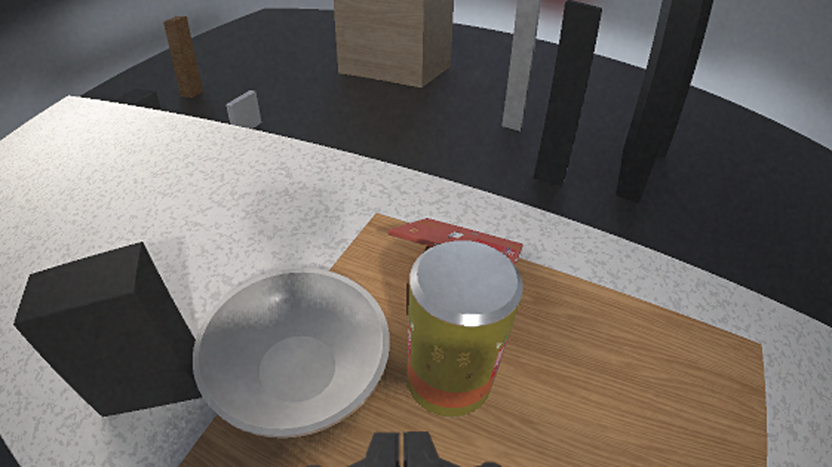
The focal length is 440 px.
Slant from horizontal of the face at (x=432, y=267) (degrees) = 0
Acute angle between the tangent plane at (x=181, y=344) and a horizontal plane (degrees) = 90
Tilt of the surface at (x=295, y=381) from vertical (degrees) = 90
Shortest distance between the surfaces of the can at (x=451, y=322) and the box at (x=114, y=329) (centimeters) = 16
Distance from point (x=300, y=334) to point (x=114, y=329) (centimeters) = 16
